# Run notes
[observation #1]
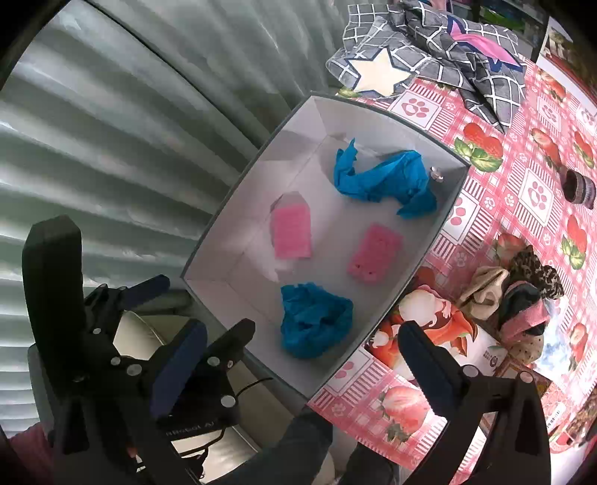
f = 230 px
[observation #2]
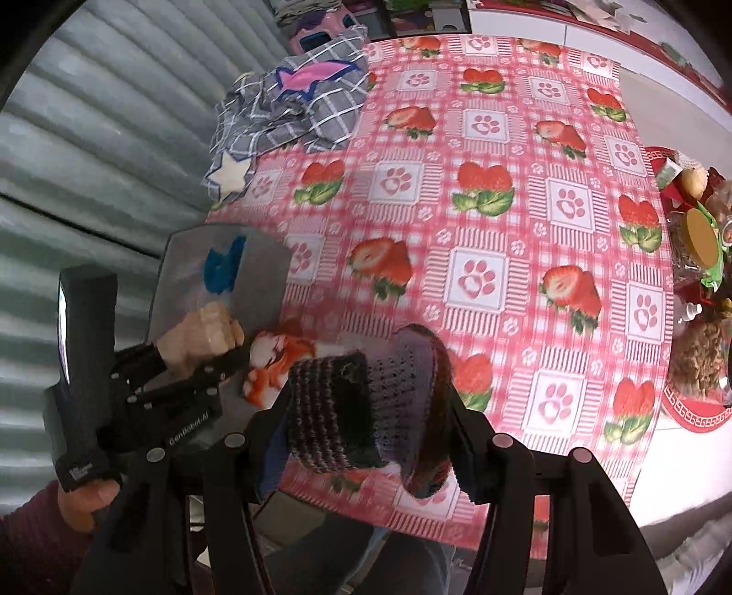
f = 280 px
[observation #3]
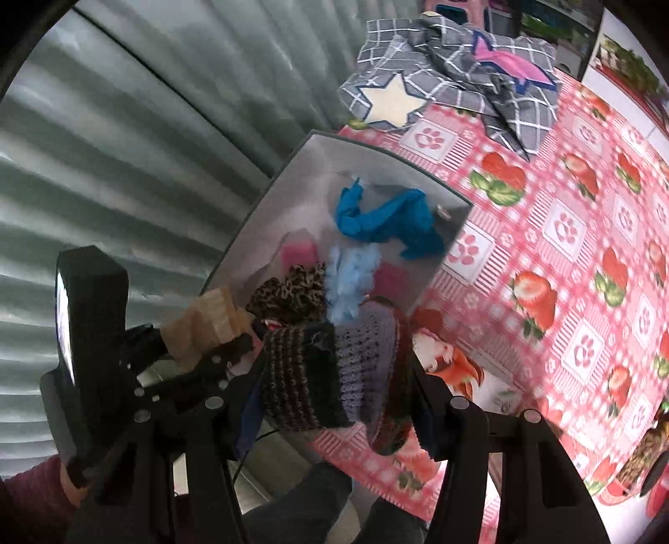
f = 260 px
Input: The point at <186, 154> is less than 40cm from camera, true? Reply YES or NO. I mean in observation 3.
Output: NO
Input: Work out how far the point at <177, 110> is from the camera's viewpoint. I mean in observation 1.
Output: Roughly 45.5cm.
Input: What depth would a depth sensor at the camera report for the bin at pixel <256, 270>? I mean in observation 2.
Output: The bin at pixel <256, 270> sits about 32.2cm away.
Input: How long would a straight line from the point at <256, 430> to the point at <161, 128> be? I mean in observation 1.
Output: The distance is about 90.0cm.
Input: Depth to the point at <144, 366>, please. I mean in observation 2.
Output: 16.4cm or so.
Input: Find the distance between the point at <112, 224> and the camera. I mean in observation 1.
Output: I'd estimate 50.0cm.
